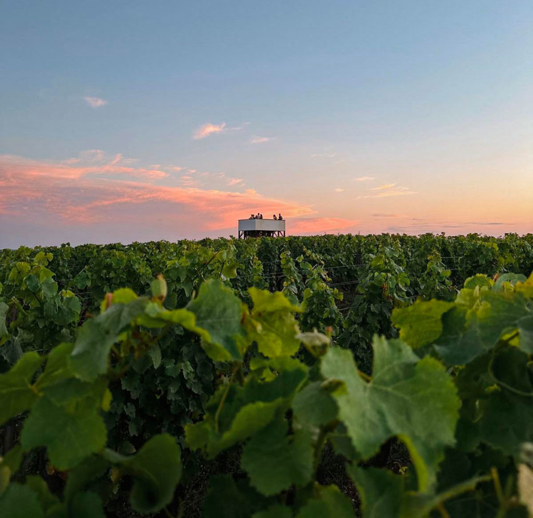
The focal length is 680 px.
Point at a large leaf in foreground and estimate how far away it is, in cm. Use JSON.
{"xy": [396, 404], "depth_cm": 59.0}
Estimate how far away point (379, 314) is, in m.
0.784
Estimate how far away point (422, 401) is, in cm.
59.0
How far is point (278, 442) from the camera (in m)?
0.592
